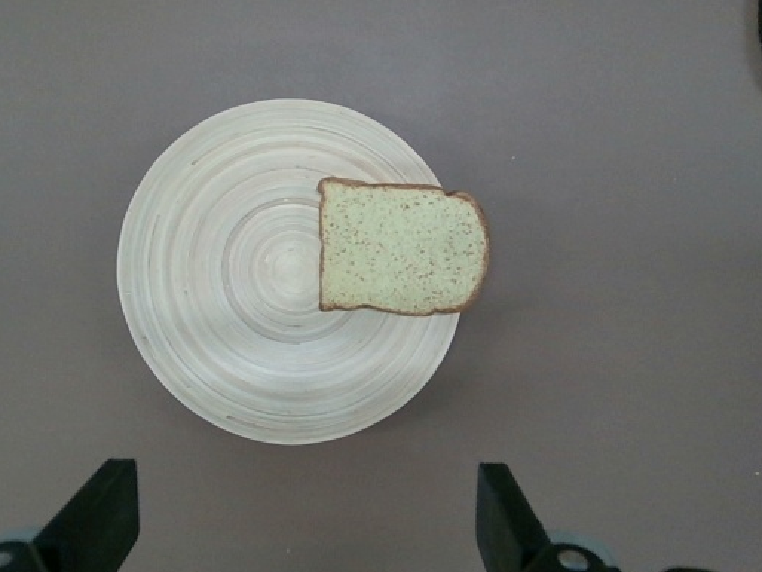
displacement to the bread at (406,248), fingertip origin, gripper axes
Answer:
Approximately 5.9 centimeters to the right, 4.1 centimeters up and 31.8 centimeters forward.
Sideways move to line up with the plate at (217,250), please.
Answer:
It's 10.5 centimeters to the left.
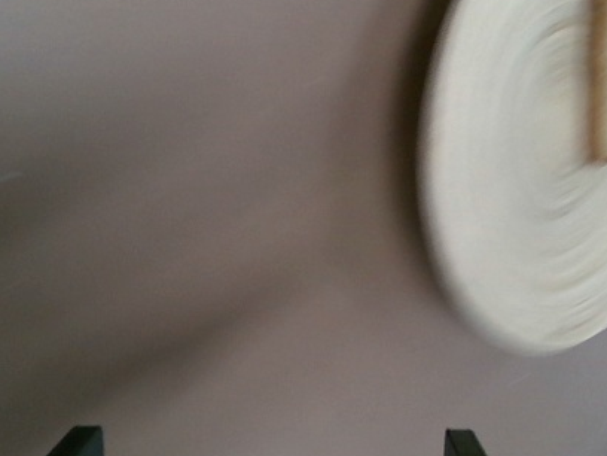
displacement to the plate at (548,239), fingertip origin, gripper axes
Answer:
Approximately 16.7 centimeters to the right, 3.2 centimeters up and 22.4 centimeters forward.
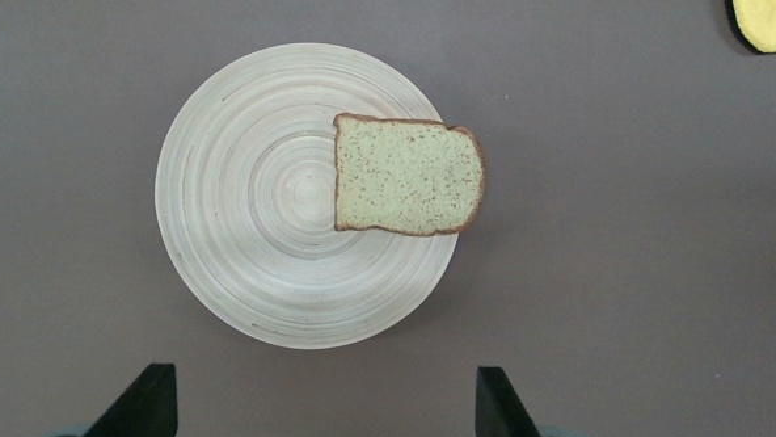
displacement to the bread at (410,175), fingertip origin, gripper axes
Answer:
Approximately 5.7 centimeters to the right, 4.3 centimeters up and 31.7 centimeters forward.
